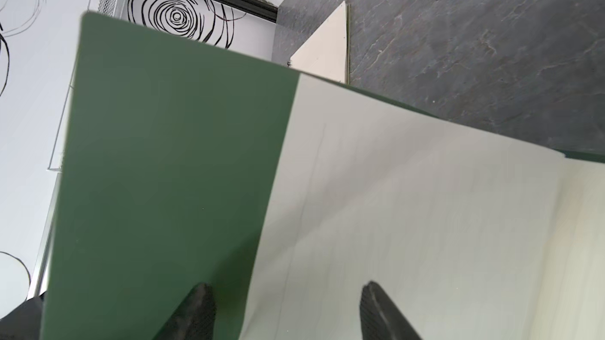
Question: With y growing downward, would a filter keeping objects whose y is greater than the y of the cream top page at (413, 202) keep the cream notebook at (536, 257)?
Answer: yes

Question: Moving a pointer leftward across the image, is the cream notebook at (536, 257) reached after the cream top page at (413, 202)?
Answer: no

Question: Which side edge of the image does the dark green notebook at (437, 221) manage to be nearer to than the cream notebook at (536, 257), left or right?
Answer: left

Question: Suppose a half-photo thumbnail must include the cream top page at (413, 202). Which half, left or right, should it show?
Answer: right

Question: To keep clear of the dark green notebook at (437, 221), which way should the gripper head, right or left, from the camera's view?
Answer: left

